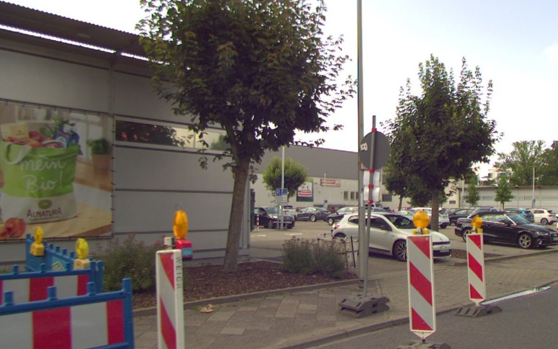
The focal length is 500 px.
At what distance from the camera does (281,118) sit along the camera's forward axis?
9769mm

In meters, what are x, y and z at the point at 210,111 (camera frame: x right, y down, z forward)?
(-1.32, -1.18, 10.10)

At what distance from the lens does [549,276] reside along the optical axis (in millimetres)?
11342

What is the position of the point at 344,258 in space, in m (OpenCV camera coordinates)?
(1.44, 1.78, 10.81)

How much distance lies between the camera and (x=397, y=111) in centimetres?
1816

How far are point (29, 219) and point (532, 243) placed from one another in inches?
732

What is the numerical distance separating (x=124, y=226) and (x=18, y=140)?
2845 millimetres

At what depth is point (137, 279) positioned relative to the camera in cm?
828

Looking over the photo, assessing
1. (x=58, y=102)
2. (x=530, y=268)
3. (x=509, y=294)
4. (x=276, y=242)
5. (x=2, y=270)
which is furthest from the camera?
(x=276, y=242)

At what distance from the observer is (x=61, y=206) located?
11373 millimetres

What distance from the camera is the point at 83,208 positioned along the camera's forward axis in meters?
11.7

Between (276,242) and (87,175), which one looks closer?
(87,175)

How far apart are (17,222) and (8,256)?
26.9 inches

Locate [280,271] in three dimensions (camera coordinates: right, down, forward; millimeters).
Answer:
(33, 2049, 10944)

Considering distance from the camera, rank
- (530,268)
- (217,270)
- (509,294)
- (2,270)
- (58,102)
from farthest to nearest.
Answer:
(530,268) → (58,102) → (217,270) → (509,294) → (2,270)

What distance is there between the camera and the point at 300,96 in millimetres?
11526

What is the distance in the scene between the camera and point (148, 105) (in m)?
12.8

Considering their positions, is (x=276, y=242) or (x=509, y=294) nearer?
(x=509, y=294)

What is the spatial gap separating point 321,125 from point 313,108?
1.41 feet

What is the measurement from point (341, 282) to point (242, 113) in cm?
380

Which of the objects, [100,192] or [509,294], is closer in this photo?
[509,294]

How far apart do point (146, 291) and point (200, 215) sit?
16.9 ft

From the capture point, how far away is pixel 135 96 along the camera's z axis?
41.4 feet
